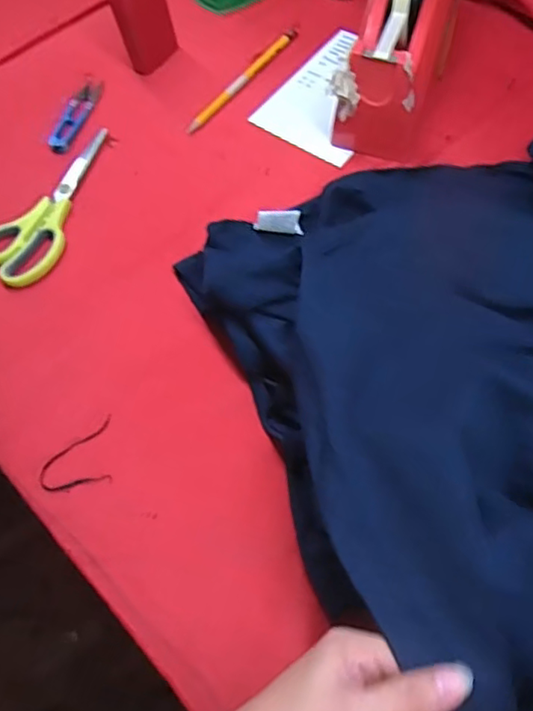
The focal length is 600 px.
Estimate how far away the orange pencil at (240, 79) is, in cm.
60.9
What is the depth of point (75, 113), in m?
0.590
